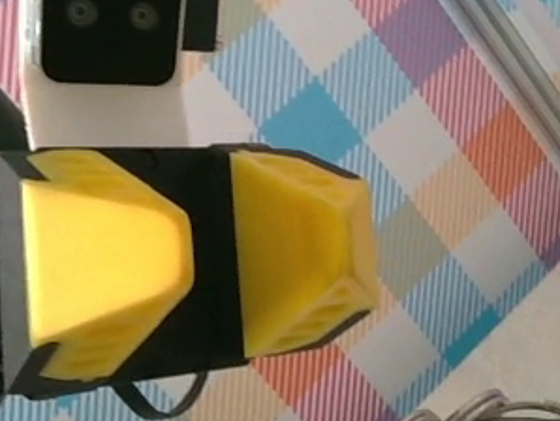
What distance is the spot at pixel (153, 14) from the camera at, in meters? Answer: 0.216m
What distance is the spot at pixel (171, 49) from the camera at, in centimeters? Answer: 22.2cm
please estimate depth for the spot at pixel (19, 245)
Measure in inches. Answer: 6.0in
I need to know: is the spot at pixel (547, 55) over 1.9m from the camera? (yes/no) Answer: No
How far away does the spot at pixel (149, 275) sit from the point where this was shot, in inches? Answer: 5.5in
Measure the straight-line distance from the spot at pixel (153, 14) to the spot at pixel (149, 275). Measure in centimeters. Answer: 10.4cm
